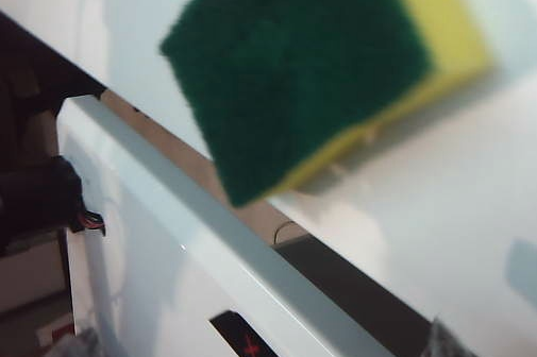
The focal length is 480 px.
Quick one: depth of the sponge? 4.8 inches
Tell me if the tool tip is pointed at the sponge with no more than 1 inch of miss. True or false? False
